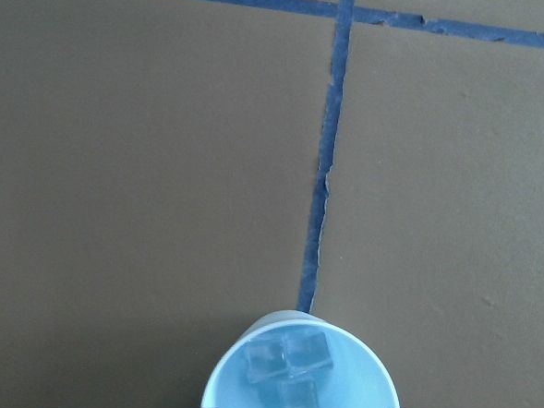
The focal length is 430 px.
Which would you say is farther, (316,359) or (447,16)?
(447,16)

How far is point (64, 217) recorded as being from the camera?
24.9 cm

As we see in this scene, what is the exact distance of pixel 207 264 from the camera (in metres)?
0.25

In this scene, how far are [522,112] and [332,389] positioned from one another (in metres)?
0.20

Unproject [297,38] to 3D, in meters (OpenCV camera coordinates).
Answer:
(0.016, -0.102, 0.261)

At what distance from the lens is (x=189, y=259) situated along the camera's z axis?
250 mm

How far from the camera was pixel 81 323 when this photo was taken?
0.805 ft

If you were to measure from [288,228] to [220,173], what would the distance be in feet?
0.17

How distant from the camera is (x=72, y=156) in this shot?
0.25 meters

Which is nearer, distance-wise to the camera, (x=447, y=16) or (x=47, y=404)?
(x=47, y=404)

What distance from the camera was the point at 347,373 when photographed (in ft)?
0.74

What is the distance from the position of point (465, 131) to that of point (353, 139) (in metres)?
0.07

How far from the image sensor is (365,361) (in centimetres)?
18.9

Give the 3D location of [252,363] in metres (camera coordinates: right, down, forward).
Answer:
(-0.011, 0.089, 0.240)

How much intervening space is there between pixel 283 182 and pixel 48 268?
0.15 metres

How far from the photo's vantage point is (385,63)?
10.29 inches

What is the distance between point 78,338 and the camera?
9.63 inches

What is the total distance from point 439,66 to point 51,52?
23.6cm

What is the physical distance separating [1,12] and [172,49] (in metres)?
0.11

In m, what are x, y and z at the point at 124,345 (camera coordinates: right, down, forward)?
(-0.085, 0.081, 0.245)
